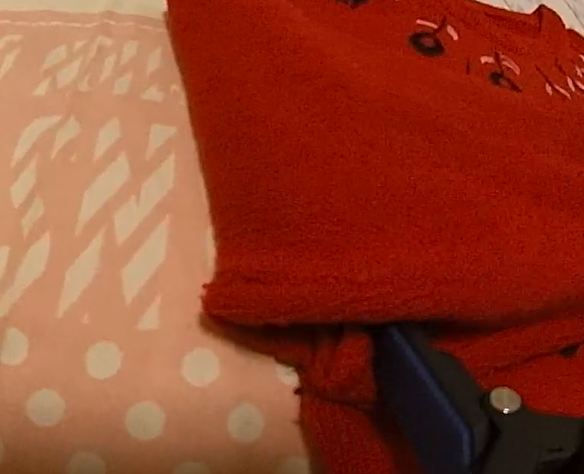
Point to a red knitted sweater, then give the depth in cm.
(439, 184), 13.1 centimetres

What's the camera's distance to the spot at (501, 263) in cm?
11.7 centimetres

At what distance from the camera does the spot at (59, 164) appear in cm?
13.4 centimetres

